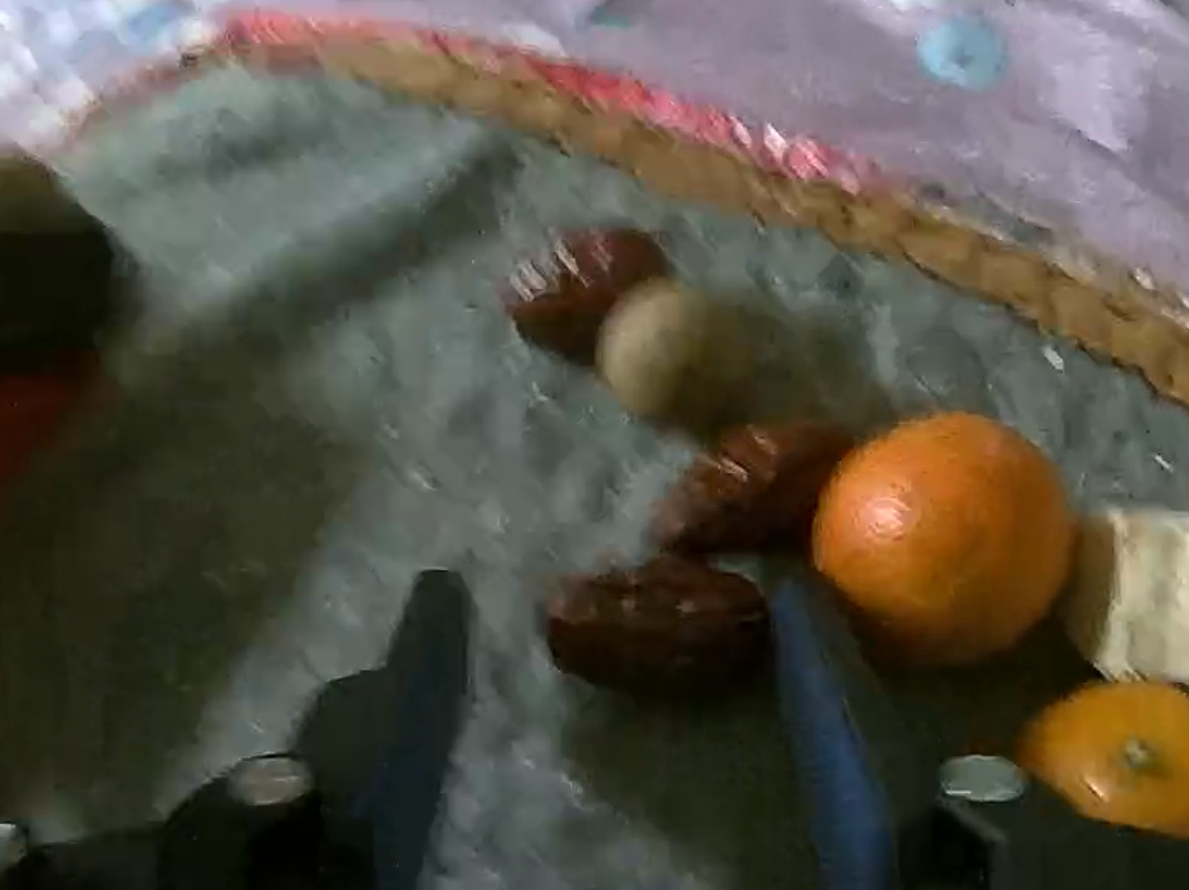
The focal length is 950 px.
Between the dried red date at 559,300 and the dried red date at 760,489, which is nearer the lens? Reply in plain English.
The nearer one is the dried red date at 760,489.
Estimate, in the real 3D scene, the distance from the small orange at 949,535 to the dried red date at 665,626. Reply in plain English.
It comes to 3.8 centimeters.
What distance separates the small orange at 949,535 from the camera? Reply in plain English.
It's about 10.5 centimeters away.
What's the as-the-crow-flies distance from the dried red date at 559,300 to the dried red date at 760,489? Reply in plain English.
Estimated: 4.5 centimeters.
